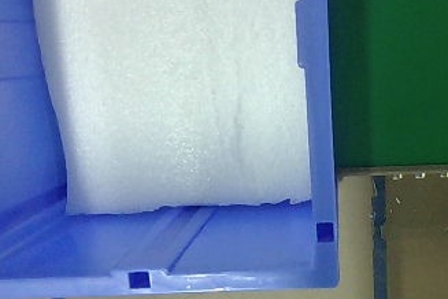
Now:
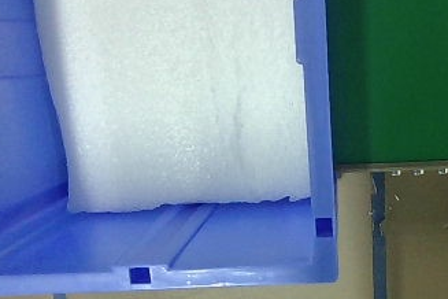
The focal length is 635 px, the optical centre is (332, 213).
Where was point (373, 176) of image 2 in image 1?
[374, 179]
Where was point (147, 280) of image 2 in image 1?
[146, 284]
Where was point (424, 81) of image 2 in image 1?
[425, 84]
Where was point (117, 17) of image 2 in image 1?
[116, 18]
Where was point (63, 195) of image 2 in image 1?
[62, 197]
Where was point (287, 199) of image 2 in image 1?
[287, 202]
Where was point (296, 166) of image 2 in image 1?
[297, 169]
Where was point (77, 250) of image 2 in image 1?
[76, 253]
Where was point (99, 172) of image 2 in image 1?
[98, 173]
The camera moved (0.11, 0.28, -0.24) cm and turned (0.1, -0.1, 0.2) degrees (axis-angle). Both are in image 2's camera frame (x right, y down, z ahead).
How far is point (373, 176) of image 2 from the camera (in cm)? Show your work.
In image 1: (374, 179)
Lens distortion: small
With the camera's turn undone = (374, 179) rotated by (-0.1, 0.1, -0.2) degrees = (375, 180)
Parallax in y = 180 - 176 = 4 px, too small to triangulate
Depth by eye ≈ 45.2 cm
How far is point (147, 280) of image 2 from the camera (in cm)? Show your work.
In image 1: (146, 284)
Lens distortion: small
With the camera's turn undone = (146, 284) rotated by (-0.1, 0.1, -0.2) degrees = (147, 286)
Parallax in y = 286 - 280 = 6 px, too small to triangulate
Depth by eye ≈ 32.1 cm
